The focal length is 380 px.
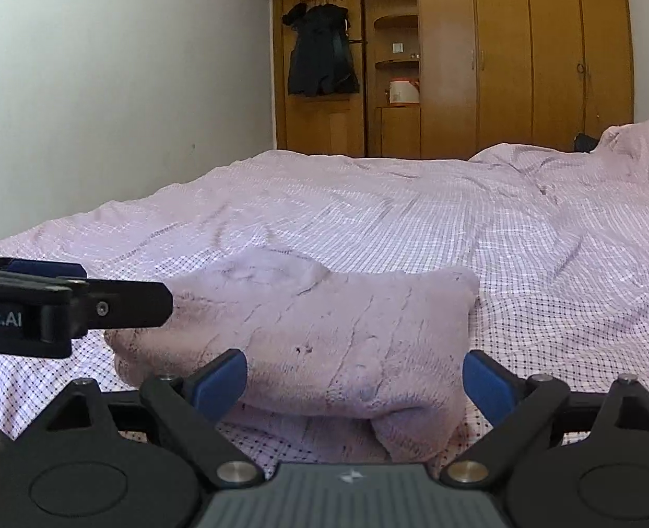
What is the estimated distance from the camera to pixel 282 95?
369.6 cm

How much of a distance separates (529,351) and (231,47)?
3439 millimetres

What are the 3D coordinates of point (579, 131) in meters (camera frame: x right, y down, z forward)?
(1.877, -0.996, 2.345)

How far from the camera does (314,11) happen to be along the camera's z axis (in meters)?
3.135

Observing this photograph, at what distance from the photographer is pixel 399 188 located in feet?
3.141

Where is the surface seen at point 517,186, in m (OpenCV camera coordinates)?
(0.533, -0.218, 0.983)

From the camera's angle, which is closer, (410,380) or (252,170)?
(410,380)

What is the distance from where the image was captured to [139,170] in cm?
228.2

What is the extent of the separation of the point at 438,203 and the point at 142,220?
61.7cm

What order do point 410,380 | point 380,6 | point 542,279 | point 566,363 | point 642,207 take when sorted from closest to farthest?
point 410,380 → point 566,363 → point 542,279 → point 642,207 → point 380,6

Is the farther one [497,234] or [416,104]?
[416,104]

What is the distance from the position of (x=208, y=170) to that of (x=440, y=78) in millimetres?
1911

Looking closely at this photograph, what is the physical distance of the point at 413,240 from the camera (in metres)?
0.572

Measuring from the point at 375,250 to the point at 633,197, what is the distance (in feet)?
2.253

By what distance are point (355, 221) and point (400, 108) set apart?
2590 mm

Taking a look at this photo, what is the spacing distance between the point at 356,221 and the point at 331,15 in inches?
127.70

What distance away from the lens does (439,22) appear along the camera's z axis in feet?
7.958

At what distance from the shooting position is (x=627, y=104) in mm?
2116

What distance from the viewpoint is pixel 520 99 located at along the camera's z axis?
7.964 feet

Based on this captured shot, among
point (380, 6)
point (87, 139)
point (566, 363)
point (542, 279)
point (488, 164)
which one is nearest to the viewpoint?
point (566, 363)

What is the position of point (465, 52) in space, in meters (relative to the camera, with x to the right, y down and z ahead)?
(1.013, -1.563, 2.440)

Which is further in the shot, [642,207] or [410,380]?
[642,207]

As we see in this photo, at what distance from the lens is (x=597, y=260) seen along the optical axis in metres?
0.438
